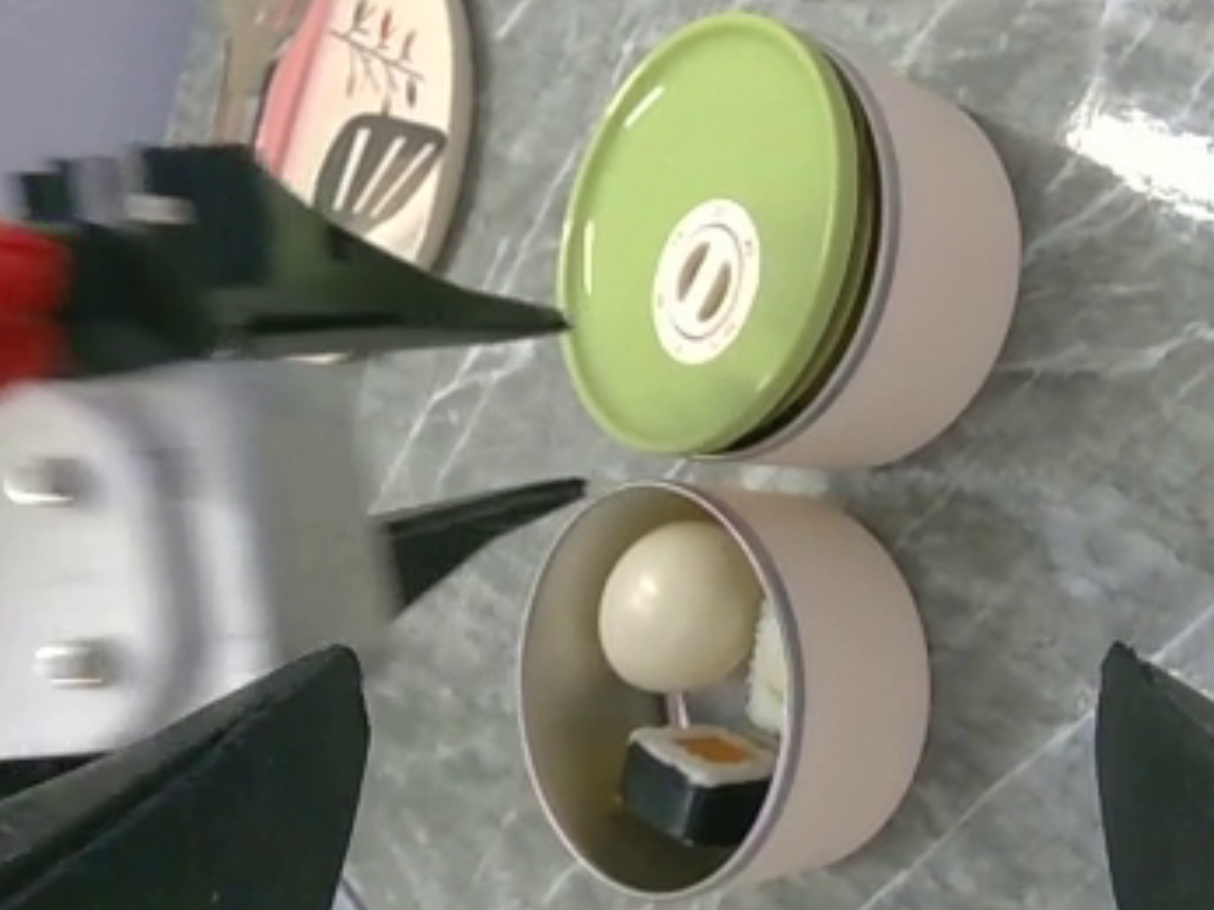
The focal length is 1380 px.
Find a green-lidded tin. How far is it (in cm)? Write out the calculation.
Position in the image: (718, 243)
Edge pixels: (717, 15), (717, 449)
Apparent size = 449 - 15 = 434 px
True size ~ 11.3 cm
Depth = focal length * true size / apparent size = 1380 * 11.3 / 434 = 35.9 cm
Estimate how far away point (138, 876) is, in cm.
9.7
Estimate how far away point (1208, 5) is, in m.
0.34
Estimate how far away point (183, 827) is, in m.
0.10
